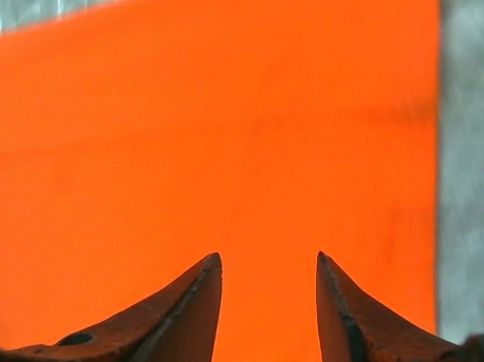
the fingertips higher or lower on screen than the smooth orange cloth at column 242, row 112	lower
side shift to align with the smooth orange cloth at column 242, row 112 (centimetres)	left 2.1
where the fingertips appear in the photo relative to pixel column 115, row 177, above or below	below
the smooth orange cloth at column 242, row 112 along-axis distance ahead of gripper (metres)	0.136
